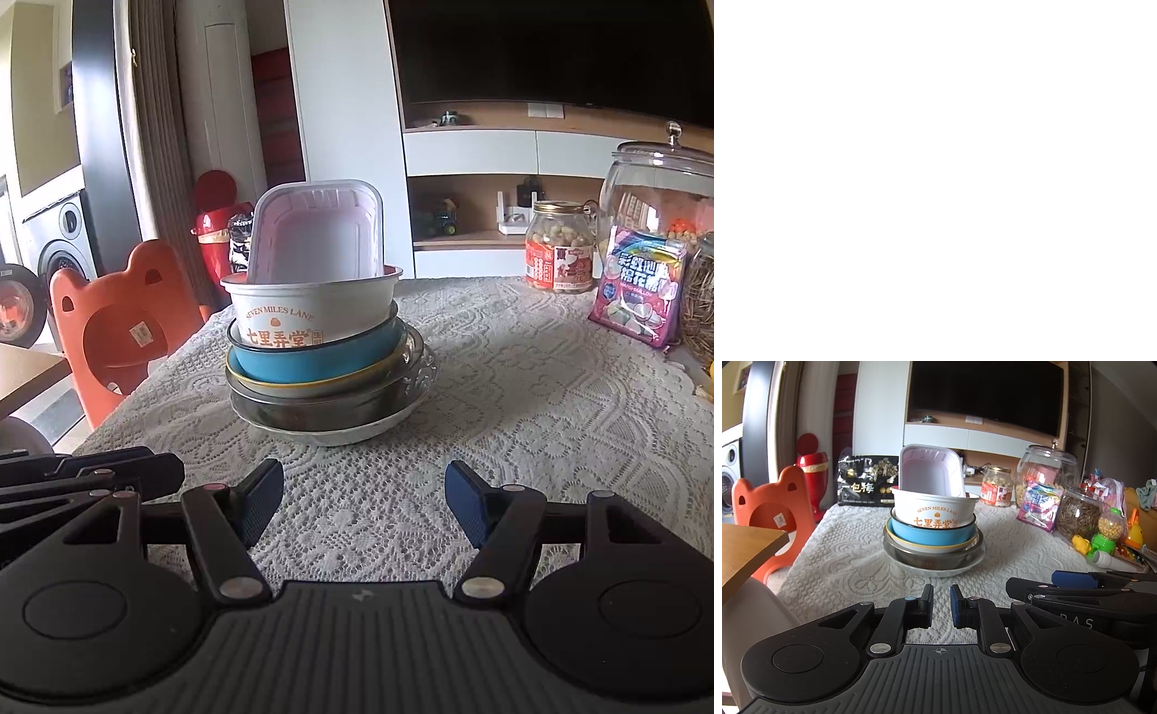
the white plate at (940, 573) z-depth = 30.3 cm
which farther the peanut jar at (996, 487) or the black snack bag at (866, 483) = the peanut jar
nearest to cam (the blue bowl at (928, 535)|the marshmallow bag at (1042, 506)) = the blue bowl
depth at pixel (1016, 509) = 71.6 cm
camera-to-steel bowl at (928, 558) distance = 28.6 cm
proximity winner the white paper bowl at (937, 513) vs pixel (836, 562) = the white paper bowl at (937, 513)
